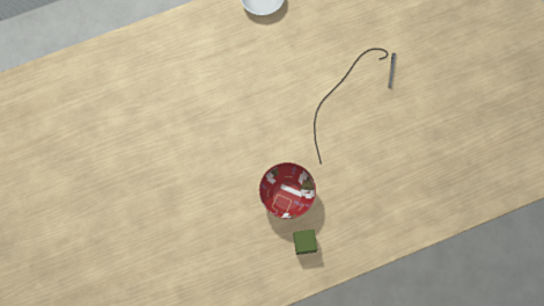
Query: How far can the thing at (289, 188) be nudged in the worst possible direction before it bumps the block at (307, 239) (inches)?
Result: 1.0 inches
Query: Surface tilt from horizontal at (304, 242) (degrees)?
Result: 0 degrees
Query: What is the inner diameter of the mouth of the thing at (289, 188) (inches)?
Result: 4.2 inches
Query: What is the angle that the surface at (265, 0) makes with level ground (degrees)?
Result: 0 degrees
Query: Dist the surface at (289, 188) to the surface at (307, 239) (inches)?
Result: 4.6 inches
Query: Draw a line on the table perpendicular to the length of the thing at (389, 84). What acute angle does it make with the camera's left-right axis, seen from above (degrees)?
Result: 12 degrees
